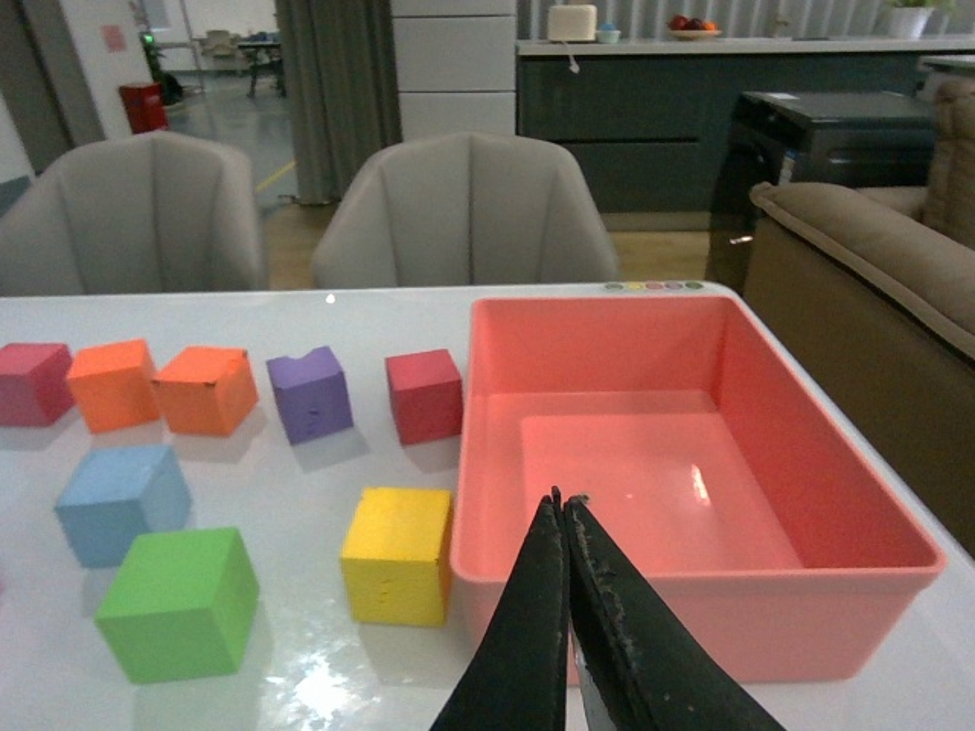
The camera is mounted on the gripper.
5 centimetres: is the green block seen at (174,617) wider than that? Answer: Yes
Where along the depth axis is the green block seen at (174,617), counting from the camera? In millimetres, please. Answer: About 333 millimetres.
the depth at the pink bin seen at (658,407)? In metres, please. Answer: Close to 0.596 metres.
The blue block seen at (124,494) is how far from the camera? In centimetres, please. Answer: It's about 40.8 centimetres away.
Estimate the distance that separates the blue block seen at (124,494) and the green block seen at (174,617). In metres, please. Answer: Around 0.117 metres, point to point.
